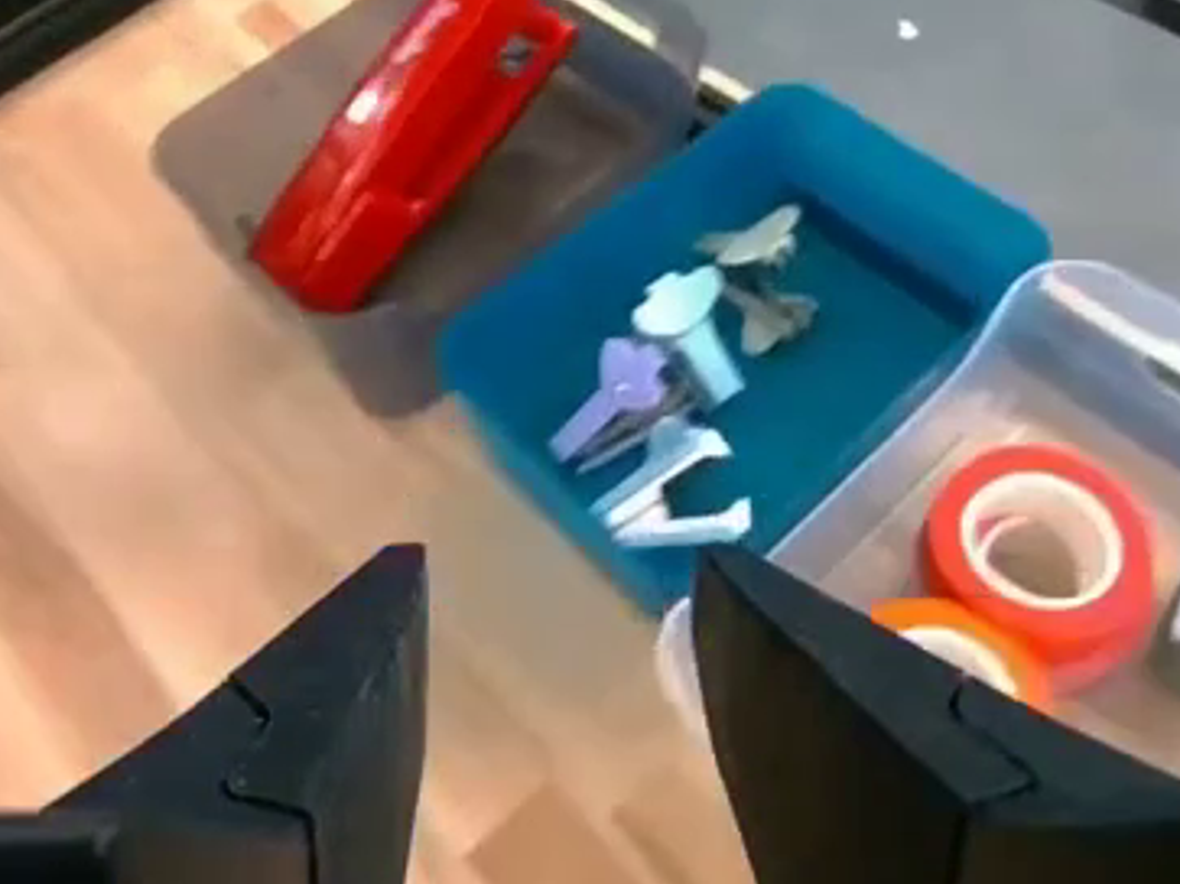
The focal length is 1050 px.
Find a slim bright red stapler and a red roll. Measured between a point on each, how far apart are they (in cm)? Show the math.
Slim bright red stapler: pixel (479, 43), depth ≈ 42.6 cm
Red roll: pixel (1035, 528), depth ≈ 32.3 cm
Difference in the image plane ≈ 25.2 cm
Depth difference = 42.6 - 32.3 = 10.3 cm
Straight-line distance = √(difference in the image plane² + depth difference²) = √(25.2² + 10.3²) = 27.2 cm
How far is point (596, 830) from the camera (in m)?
0.34
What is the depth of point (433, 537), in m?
0.40
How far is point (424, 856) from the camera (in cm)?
33.9
